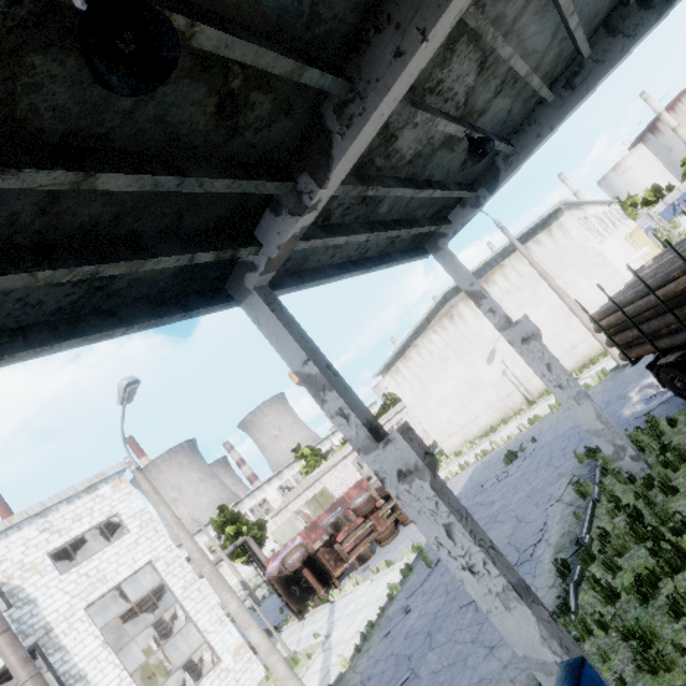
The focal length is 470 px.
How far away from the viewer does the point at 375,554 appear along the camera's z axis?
24.7 m

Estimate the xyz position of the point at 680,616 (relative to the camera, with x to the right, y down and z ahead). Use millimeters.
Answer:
(5061, 4086, 6456)

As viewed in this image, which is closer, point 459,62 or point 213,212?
point 213,212

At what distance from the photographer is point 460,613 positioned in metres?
11.8

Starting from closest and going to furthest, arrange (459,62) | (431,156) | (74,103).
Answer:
(74,103)
(459,62)
(431,156)

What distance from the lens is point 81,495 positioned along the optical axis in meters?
21.2

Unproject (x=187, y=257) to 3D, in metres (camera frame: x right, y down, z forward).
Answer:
(-1.67, -0.93, 5.40)

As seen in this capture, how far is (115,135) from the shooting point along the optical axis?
4027 mm

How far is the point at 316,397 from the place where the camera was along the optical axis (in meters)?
6.48

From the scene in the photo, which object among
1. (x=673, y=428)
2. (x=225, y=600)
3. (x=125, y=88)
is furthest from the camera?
(x=225, y=600)

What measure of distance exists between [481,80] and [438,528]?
6971 millimetres

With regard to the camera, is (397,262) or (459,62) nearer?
(459,62)

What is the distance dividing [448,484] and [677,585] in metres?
19.8

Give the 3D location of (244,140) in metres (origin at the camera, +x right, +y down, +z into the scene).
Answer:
(-0.98, -2.09, 5.03)

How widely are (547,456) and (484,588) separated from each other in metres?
13.4

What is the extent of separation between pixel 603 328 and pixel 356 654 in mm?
12667

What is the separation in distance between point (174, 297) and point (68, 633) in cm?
1795

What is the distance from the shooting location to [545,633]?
17.8 feet

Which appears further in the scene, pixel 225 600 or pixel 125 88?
pixel 225 600

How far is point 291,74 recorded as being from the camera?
4347mm

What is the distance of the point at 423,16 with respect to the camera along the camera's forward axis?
4472 mm

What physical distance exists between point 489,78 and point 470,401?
83.3 feet

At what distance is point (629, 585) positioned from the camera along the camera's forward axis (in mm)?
7689
